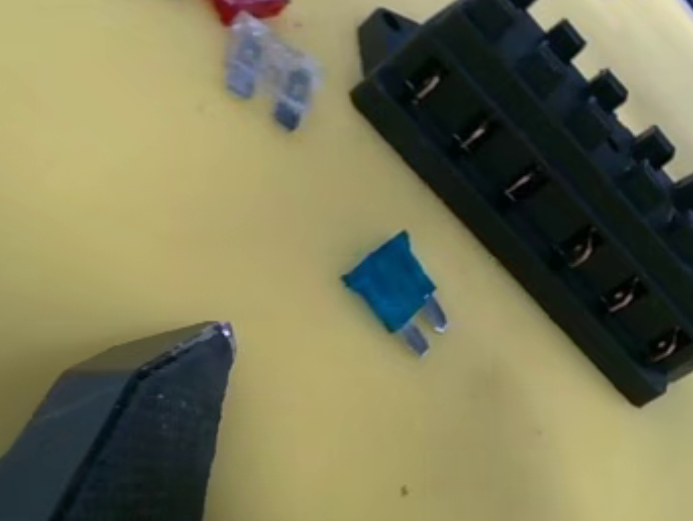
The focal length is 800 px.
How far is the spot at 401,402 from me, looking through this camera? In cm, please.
About 12.2 cm

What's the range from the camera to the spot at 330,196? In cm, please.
About 14.1 cm

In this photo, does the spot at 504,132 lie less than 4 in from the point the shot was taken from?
No

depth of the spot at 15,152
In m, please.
About 0.103 m

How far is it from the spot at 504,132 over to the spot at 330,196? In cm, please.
About 4.3 cm

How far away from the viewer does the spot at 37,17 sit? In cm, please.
About 11.8 cm

